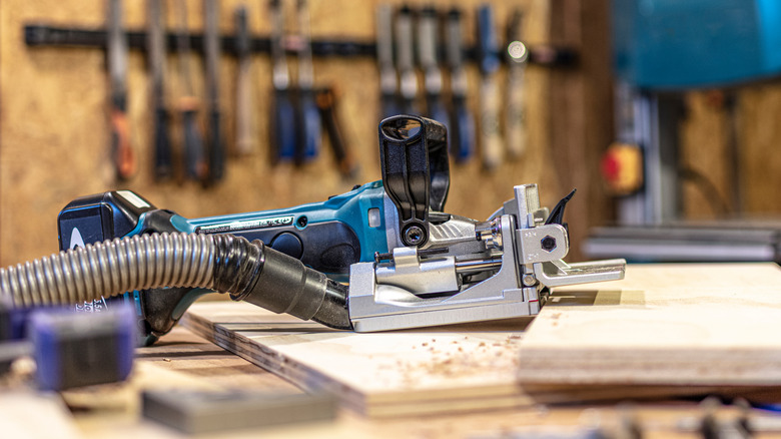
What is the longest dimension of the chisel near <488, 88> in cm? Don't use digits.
Twenty-five centimetres
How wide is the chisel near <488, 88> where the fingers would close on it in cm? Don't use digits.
Three centimetres
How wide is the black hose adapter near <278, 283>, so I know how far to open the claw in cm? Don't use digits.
Four centimetres
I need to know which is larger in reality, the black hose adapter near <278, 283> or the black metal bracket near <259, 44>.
The black metal bracket
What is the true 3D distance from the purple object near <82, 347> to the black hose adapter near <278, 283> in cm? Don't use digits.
Nineteen centimetres
